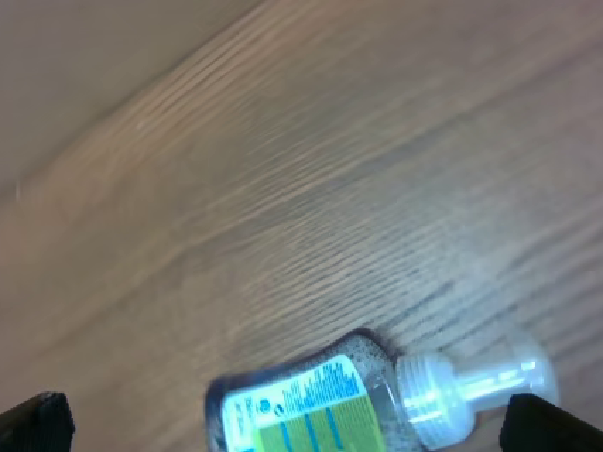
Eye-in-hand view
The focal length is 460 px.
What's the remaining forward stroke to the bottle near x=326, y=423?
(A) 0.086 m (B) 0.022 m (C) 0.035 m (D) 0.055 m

A

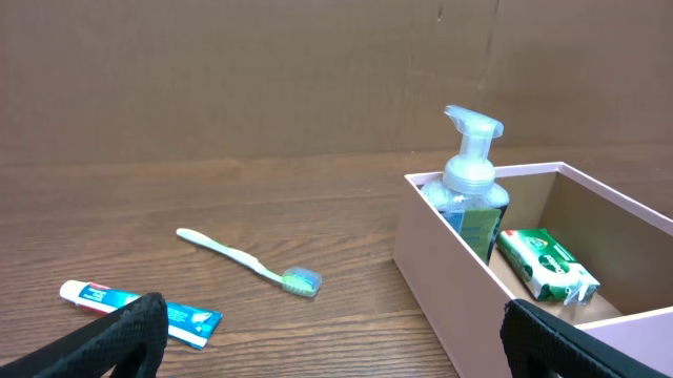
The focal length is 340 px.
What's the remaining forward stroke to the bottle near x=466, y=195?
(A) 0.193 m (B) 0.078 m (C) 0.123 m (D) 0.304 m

A

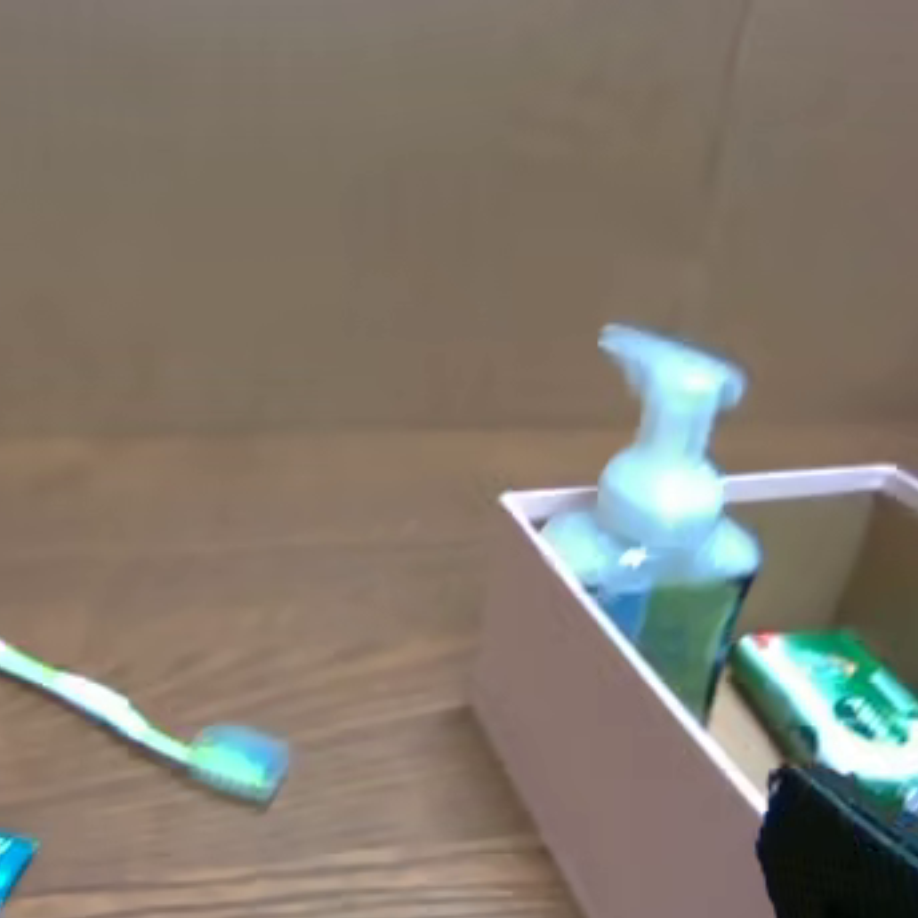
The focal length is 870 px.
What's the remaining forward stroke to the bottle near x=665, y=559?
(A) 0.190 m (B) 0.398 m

A

